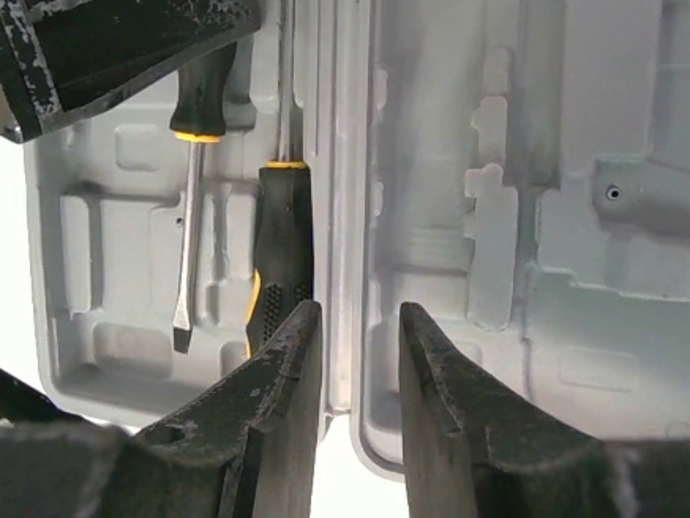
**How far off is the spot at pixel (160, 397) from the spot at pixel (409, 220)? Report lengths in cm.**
11.6

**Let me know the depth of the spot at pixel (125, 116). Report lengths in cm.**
22.8

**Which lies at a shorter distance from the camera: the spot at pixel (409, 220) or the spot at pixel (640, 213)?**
spot at pixel (640, 213)

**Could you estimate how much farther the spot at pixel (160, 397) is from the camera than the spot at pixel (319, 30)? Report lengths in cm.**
5.2

